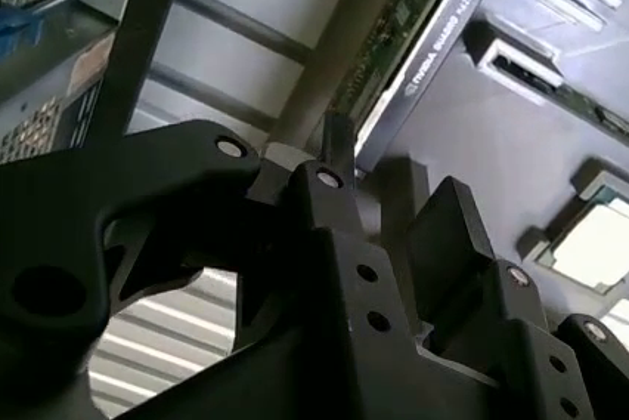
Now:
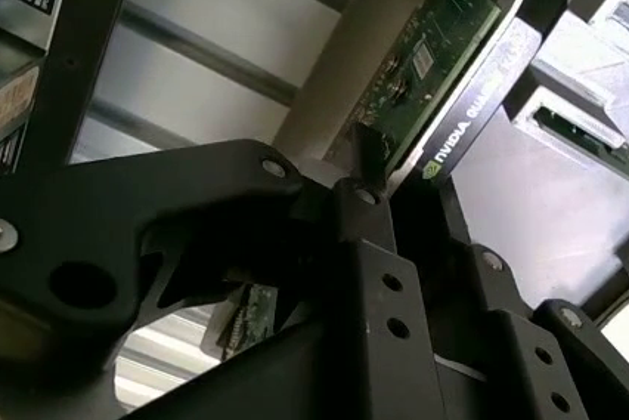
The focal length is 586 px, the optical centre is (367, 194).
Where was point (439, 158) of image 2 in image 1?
[415, 81]
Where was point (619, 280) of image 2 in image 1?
[574, 204]
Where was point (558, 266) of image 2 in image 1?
[525, 194]
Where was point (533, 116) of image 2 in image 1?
[493, 62]
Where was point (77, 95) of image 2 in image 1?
[140, 58]
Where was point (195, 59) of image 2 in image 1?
[231, 29]
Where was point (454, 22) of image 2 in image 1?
out of view
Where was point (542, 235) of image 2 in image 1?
[510, 167]
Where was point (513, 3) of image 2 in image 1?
out of view
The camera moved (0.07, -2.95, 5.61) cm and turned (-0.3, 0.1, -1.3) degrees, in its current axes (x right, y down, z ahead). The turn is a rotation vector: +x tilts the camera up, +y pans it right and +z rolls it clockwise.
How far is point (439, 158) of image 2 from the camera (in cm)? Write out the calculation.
In image 1: (415, 81)
Lens distortion: small
Without the rotation = (415, 81) rotated by (0.3, -0.1, 1.3) degrees = (417, 79)
Parallax in y = 79 - 158 = -79 px
Pixels from centre = 79 - 194 = -115 px
Depth = (focal length · move down - pixels from centre · move ahead) / parallax = (586 · (-2.95) - (-115) · 5.61) / (-79) = (-1728.7 - (-645.15)) / (-79) = -1083.55 / (-79) = 13.7 cm
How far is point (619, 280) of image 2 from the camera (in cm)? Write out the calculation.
In image 1: (574, 204)
Lens distortion: small
Without the rotation = (574, 204) rotated by (0.3, -0.1, 1.3) degrees = (573, 206)
Parallax in y = 206 - 280 = -74 px
Pixels from centre = 206 - 194 = 12 px
Depth = (focal length · move down - pixels from centre · move ahead) / parallax = (586 · (-2.95) - 12 · 5.61) / (-74) = (-1728.7 - 67.32) / (-74) = -1796.02 / (-74) = 24.3 cm
